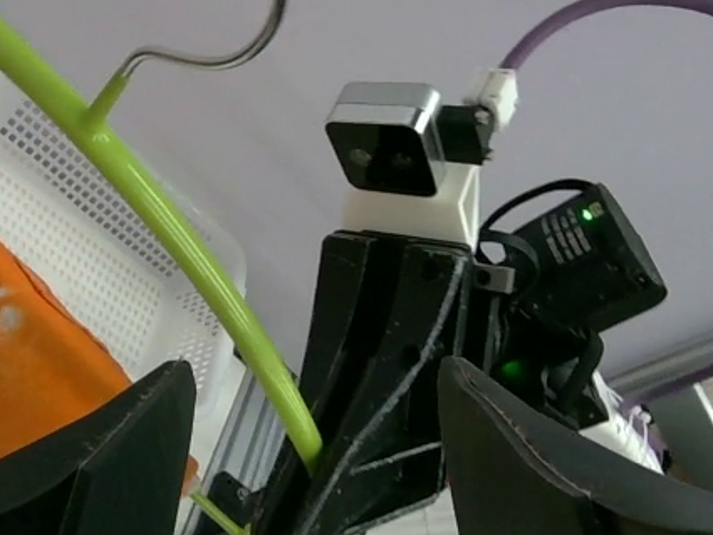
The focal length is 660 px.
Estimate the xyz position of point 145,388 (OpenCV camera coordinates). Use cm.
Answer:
(-3.9, 2.2, 11.8)

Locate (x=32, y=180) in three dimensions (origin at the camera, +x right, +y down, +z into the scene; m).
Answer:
(-0.356, -0.096, 0.697)

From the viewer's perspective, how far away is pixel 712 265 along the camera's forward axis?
2.412 ft

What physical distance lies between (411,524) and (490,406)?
505 mm

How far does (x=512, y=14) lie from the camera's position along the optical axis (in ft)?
2.004

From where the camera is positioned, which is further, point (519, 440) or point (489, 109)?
point (489, 109)

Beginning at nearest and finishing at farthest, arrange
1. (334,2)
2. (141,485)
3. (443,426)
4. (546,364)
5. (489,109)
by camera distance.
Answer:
(141,485) → (443,426) → (489,109) → (546,364) → (334,2)

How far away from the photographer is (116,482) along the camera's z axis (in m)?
0.091

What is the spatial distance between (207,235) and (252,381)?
0.210m

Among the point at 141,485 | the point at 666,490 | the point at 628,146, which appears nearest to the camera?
the point at 666,490

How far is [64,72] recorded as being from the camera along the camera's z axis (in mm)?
697

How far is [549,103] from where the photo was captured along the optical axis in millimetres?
654

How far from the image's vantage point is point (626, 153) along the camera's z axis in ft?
2.212

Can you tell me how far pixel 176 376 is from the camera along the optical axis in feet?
0.423

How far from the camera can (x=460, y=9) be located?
61.3 centimetres

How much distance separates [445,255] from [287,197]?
1.730ft

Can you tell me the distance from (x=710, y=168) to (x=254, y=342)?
0.619 m

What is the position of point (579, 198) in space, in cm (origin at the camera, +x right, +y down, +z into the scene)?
(10.5, -3.2, 31.9)

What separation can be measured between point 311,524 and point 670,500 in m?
0.157

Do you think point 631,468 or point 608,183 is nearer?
point 631,468

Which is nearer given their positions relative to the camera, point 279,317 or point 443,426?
point 443,426

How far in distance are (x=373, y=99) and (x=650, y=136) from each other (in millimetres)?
496

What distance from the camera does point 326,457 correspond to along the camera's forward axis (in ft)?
0.724
